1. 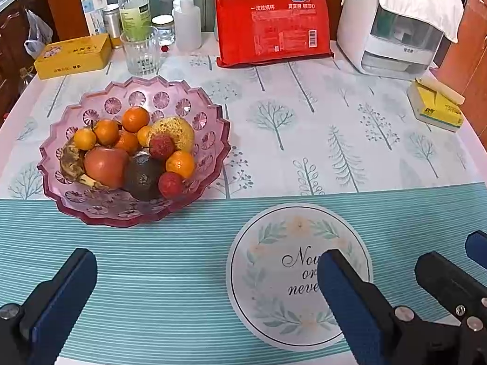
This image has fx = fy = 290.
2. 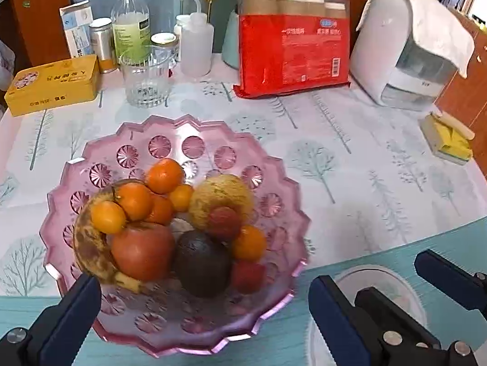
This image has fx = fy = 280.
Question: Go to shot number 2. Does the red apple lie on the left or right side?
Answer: left

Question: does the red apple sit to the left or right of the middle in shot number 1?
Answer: left

